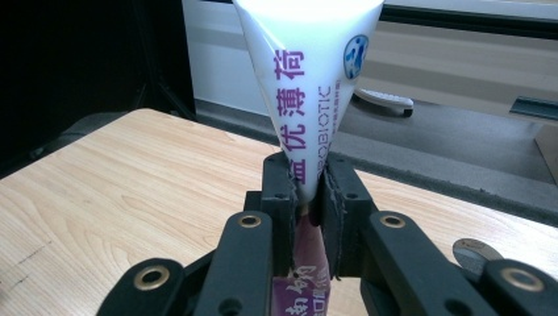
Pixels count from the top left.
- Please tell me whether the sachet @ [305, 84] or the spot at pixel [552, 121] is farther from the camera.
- I'd go with the spot at pixel [552, 121].
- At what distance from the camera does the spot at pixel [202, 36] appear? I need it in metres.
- Approximately 1.459 m.
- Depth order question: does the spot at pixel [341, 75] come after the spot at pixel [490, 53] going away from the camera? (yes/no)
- No
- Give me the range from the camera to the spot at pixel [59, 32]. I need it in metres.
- 1.086 m.
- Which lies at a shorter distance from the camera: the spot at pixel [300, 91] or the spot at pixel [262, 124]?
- The spot at pixel [300, 91] is nearer the lens.
